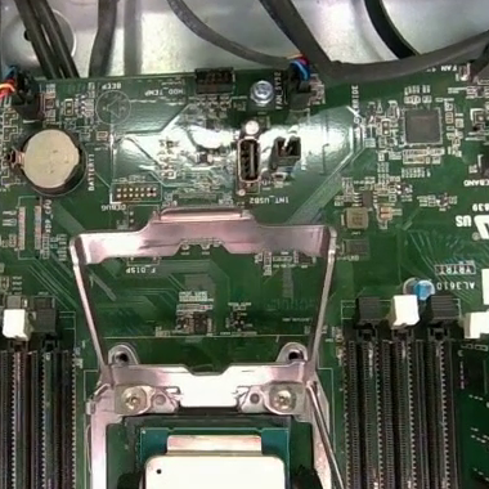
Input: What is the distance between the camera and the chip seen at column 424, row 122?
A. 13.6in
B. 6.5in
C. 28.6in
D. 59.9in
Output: B.
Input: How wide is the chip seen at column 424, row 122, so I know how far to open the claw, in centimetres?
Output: 1.1cm
